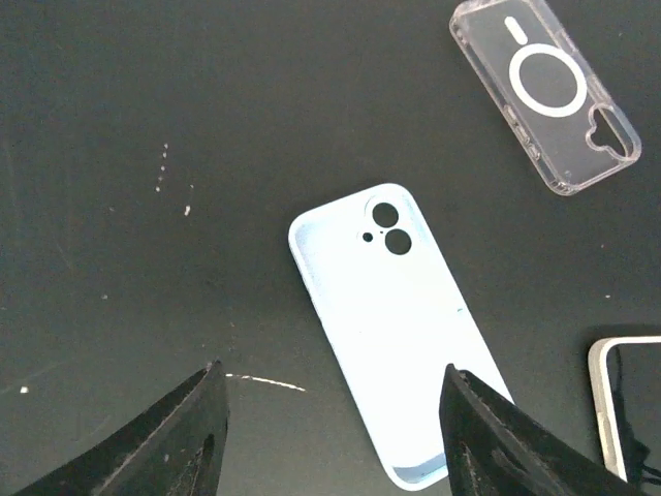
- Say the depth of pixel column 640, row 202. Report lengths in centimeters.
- 27.3 centimeters
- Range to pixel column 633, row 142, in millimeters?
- 278 millimeters
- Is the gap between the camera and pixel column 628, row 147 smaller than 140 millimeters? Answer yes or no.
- no
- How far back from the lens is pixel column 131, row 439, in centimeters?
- 6.0 centimeters
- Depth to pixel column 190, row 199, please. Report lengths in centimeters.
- 23.7 centimeters
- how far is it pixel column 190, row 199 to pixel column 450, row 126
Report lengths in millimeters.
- 175 millimeters
